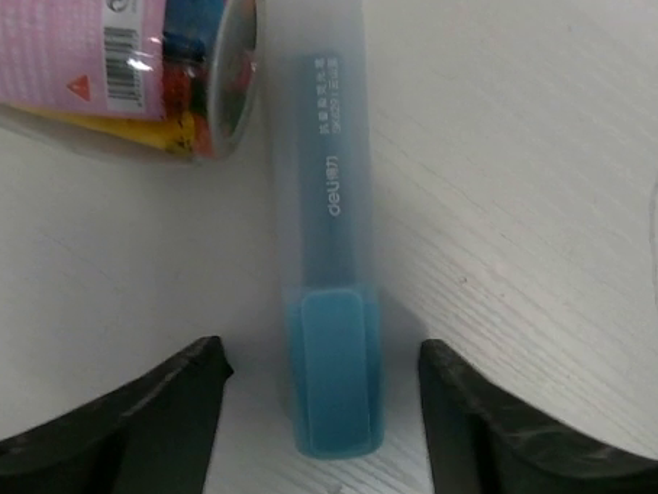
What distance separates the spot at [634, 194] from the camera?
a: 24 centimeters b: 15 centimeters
b
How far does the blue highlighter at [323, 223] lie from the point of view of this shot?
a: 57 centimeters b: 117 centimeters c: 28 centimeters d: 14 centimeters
d
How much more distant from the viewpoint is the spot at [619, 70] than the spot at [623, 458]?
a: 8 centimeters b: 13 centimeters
a
